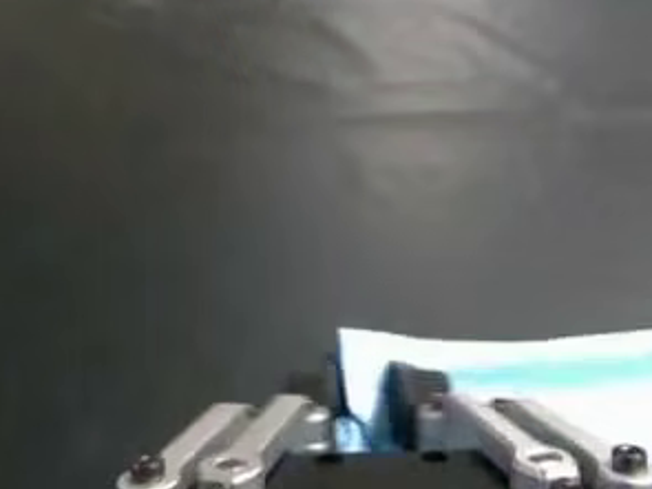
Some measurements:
Work out whether point column 288, row 29 or point column 648, row 279 is the more distant one.
point column 288, row 29
Work out whether point column 146, row 5 or point column 133, row 140 is the more distant one.
point column 146, row 5
Work out whether point column 350, row 94 or point column 639, row 186 is the more distant one.
point column 350, row 94
